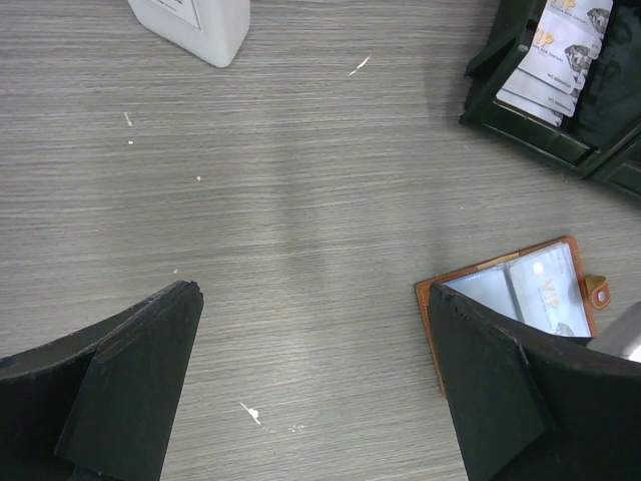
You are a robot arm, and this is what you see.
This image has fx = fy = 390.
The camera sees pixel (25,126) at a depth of 11.0 in.
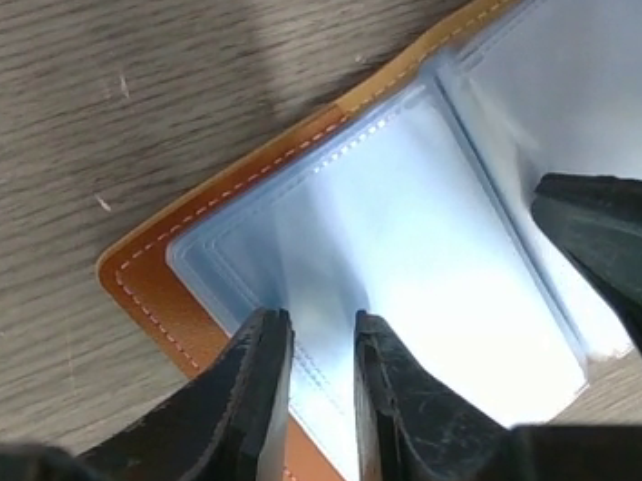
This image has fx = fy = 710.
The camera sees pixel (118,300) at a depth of 5.6 in.
